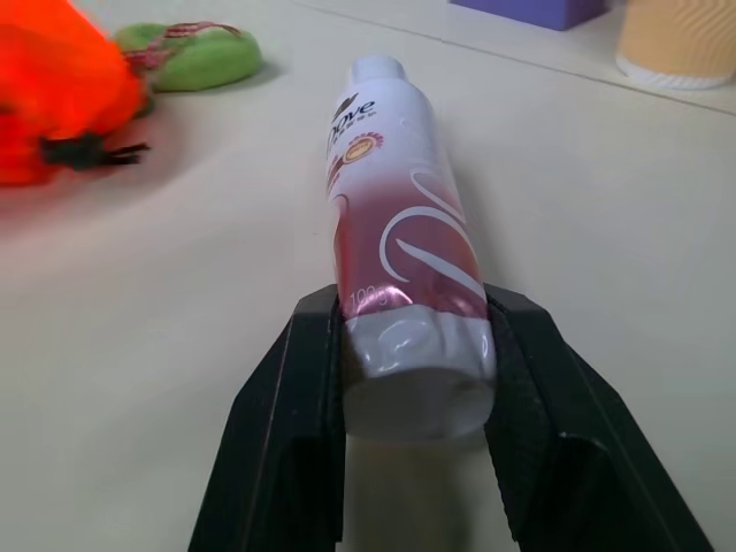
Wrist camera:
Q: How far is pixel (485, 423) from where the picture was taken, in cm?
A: around 8.2 cm
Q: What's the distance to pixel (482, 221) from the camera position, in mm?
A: around 160 mm
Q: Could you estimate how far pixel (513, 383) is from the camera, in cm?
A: around 6.9 cm
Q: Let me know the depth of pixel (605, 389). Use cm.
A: around 6.4 cm
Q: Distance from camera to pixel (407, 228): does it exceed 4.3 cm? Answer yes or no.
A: yes
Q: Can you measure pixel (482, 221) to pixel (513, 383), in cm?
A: around 10.0 cm
